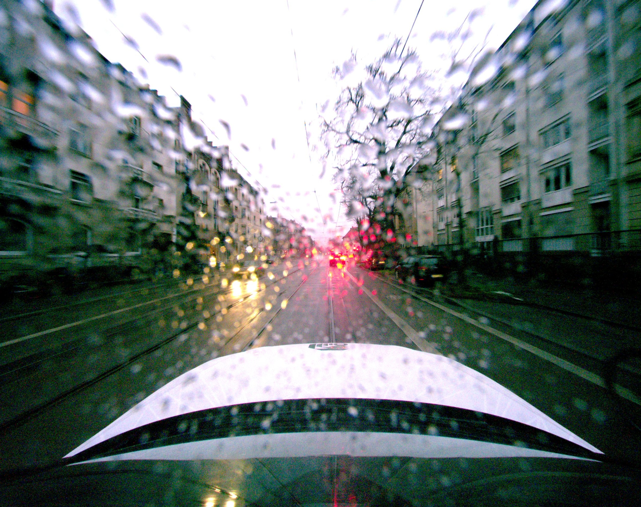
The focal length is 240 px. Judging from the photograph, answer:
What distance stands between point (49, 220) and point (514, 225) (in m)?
33.1

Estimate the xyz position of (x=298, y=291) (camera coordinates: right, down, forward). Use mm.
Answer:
(-1095, 1603, 9866)

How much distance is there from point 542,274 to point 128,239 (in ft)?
94.4

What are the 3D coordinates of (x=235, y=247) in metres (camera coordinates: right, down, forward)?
(-16.46, -0.88, 43.85)

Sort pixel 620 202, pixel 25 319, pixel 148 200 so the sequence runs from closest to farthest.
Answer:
pixel 25 319
pixel 620 202
pixel 148 200

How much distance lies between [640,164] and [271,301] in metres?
18.1

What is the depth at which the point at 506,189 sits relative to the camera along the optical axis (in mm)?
20023

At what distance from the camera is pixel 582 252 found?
28.2ft

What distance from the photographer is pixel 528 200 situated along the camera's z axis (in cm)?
1775

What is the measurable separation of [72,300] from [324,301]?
358 inches

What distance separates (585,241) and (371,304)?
812 cm

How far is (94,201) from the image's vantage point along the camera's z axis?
17673mm

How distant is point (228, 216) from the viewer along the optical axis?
41.4 meters

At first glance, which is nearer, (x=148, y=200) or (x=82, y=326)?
(x=82, y=326)

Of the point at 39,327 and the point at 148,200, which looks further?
the point at 148,200

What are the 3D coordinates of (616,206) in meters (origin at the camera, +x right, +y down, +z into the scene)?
(15.08, -2.33, 12.40)

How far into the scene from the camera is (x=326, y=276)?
648 inches

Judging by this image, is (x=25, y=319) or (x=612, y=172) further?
(x=612, y=172)

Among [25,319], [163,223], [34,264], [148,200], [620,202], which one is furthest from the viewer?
[163,223]

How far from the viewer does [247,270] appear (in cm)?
1691

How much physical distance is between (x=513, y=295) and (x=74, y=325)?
12155mm

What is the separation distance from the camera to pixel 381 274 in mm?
17949

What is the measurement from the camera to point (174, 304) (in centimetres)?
775
